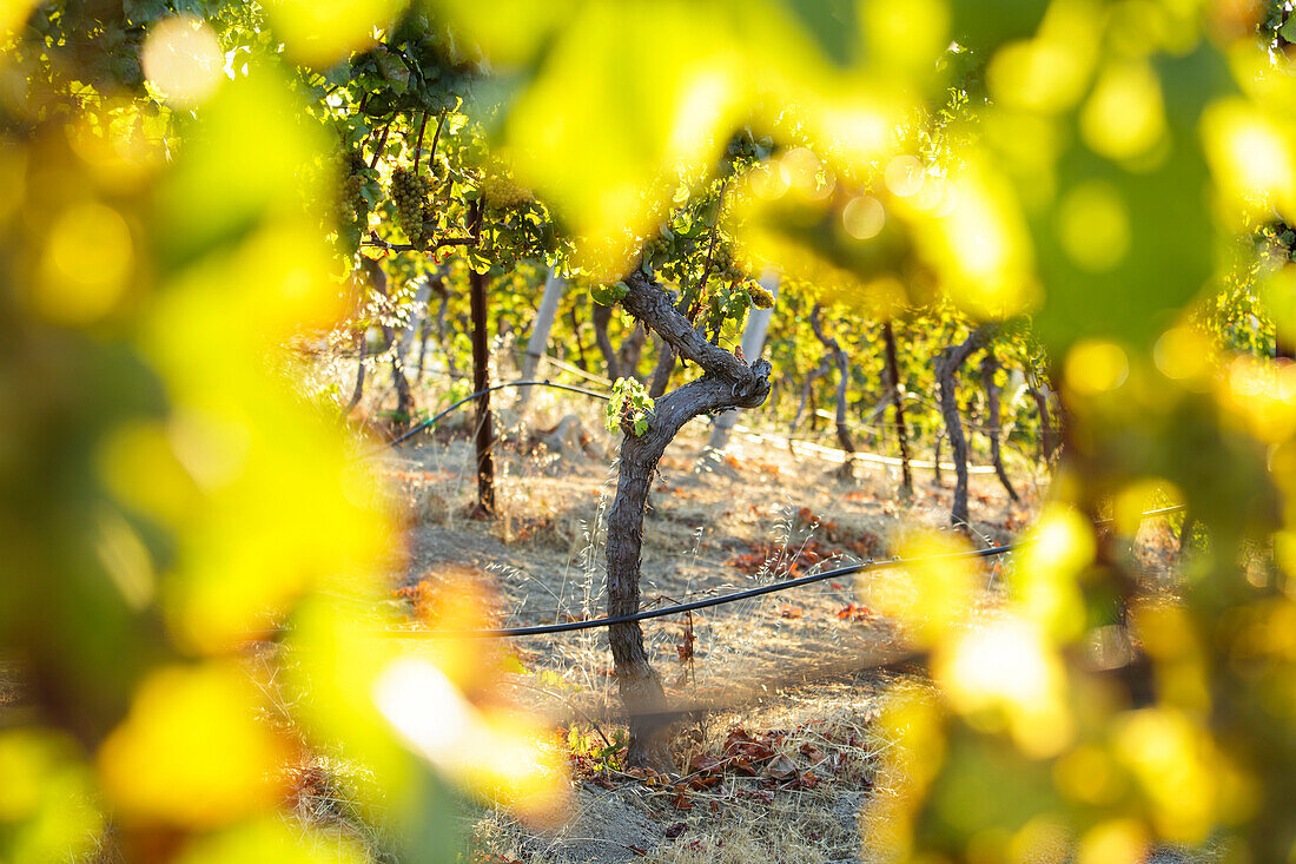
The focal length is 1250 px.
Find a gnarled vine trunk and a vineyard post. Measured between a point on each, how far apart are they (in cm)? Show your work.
Gnarled vine trunk: pixel (634, 495), depth ≈ 249.5 cm
Vineyard post: pixel (481, 400), depth ≈ 415.3 cm
Difference in the image plane ≈ 57.8 cm
Depth difference = 415.3 − 249.5 = 165.8 cm
Total distance = √(difference in the image plane² + depth difference²) = √(57.8² + 165.8²) = 175.6 cm
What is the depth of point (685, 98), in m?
0.73
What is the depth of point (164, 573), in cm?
71.5
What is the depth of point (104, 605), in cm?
71.3
